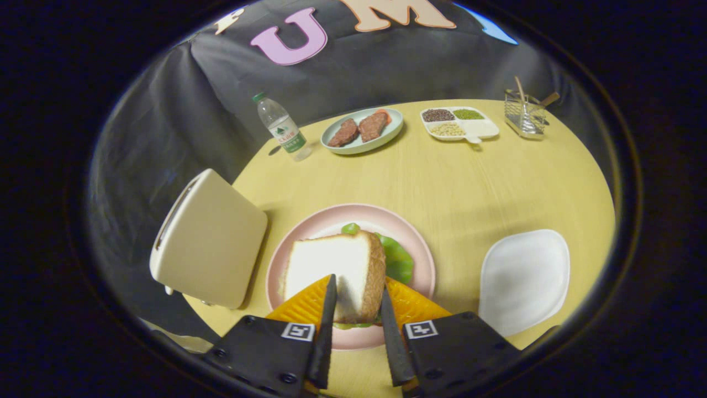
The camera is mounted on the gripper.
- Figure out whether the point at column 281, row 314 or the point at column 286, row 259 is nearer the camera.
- the point at column 281, row 314
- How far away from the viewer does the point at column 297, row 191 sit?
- 13.9 in
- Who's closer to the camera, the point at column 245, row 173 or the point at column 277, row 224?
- the point at column 277, row 224
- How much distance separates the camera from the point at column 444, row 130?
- 12.0 in
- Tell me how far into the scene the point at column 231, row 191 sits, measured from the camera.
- 9.1 in
